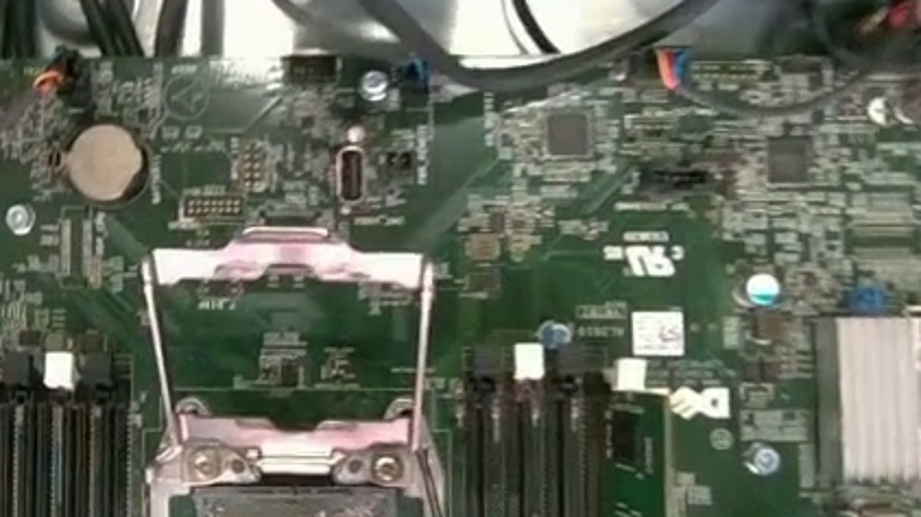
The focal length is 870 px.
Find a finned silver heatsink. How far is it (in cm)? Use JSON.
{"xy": [919, 404], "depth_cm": 21.1}
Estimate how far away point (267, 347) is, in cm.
22.7
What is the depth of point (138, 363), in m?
0.228
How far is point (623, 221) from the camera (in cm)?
22.8
